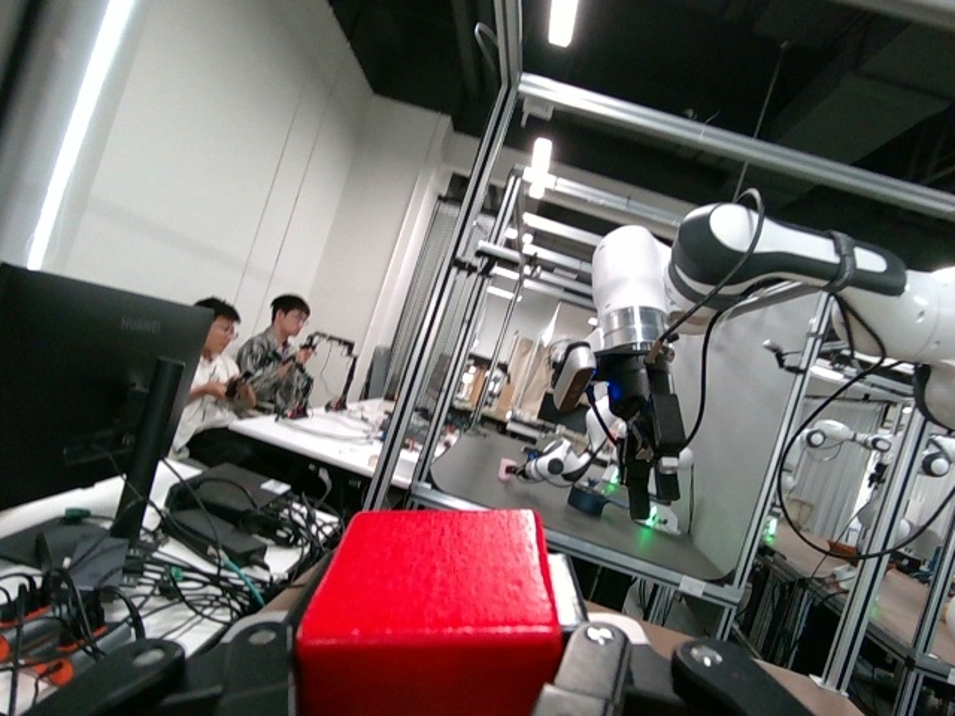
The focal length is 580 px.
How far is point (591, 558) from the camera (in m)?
2.04
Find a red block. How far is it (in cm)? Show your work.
Location: (429, 619)
Endpoints: (306, 613), (555, 613)
Size in pixels = 555 - 306 = 249 px
True size: about 4.9 cm
Distance from the camera = focal length * true size / size in pixels = 580 * 4.9 / 249 = 11.4 cm
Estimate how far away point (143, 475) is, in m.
0.92
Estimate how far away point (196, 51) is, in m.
2.98
